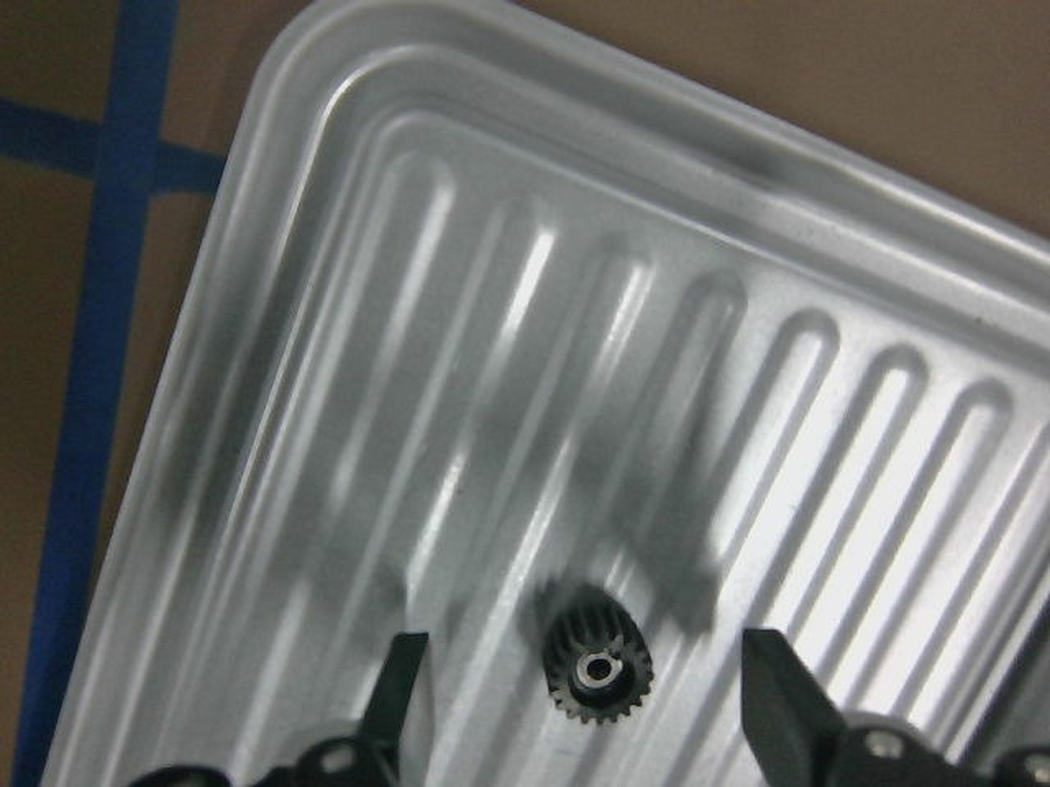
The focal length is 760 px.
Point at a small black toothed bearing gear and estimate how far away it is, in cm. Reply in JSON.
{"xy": [596, 655], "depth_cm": 15.3}
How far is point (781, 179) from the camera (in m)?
0.143
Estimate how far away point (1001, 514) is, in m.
0.163
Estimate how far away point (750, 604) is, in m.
0.163
